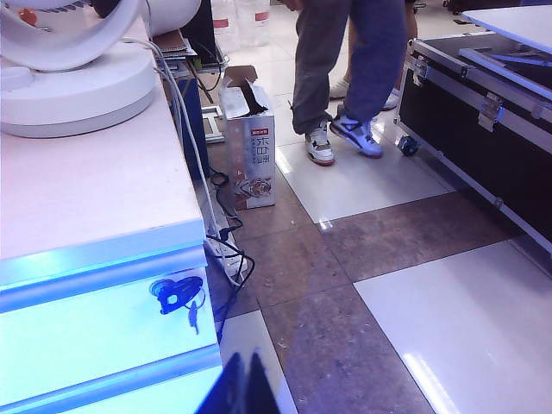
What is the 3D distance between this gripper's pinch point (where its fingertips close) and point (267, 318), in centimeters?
110.4

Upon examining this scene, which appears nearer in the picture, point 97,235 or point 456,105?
point 97,235

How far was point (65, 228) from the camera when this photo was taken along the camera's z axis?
0.318 metres

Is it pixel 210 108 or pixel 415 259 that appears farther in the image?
pixel 210 108

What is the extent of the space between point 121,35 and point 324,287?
3.191 ft

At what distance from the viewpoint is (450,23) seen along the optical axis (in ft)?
10.971

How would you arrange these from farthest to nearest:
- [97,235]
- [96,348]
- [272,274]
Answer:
[272,274], [96,348], [97,235]

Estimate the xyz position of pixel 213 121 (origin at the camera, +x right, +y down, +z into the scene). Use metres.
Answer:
(-0.371, -0.464, 2.158)

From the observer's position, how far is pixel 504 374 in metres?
1.032

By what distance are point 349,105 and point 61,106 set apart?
1532 mm

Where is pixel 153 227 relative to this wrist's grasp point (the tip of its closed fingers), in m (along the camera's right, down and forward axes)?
(-0.095, -0.020, 0.224)

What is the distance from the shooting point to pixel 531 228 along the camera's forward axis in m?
1.302

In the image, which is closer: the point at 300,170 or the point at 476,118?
the point at 476,118

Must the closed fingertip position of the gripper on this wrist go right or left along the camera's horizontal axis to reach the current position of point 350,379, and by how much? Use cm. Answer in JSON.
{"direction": "right", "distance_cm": 18.9}

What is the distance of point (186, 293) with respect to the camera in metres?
0.370

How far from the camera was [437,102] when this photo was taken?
5.296 ft

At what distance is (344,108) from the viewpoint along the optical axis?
1.852 m

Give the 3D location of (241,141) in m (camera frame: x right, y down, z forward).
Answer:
(-0.140, -0.228, 1.401)

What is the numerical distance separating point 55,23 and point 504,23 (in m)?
1.365

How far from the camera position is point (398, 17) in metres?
1.533

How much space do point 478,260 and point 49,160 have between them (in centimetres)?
134.1

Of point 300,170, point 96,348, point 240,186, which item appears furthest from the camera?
point 300,170

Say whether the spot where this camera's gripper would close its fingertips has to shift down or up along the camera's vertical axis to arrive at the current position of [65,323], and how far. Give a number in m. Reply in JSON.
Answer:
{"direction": "down", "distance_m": 0.065}

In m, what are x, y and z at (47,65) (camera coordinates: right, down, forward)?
(-0.268, -0.161, 0.450)

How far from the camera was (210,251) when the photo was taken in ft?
4.215

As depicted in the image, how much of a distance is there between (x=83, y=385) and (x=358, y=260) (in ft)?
3.491

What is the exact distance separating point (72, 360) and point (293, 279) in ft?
3.104
